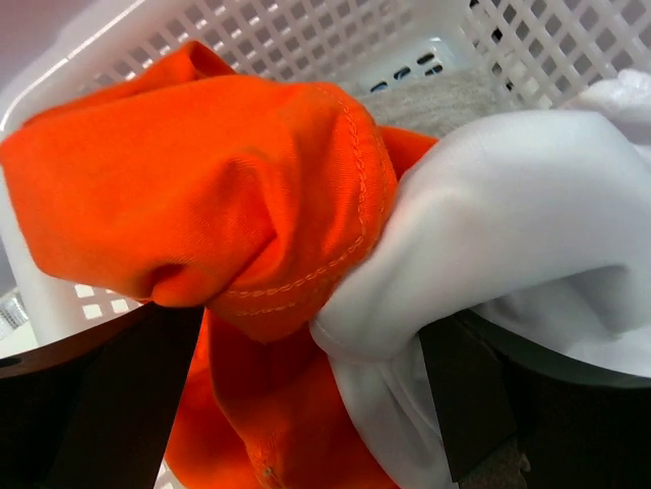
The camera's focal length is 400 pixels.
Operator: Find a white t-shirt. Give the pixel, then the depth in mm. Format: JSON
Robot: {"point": [508, 204], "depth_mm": 91}
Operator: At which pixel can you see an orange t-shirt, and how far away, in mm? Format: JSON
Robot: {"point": [203, 183], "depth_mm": 86}
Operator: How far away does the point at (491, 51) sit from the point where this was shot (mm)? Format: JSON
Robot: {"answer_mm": 208}
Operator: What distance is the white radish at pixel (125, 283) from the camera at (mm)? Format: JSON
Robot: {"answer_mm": null}
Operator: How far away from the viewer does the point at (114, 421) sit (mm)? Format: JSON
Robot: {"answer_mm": 89}
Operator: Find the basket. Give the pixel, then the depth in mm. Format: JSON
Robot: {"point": [305, 40], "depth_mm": 202}
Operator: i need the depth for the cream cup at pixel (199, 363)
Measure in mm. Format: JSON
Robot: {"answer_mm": null}
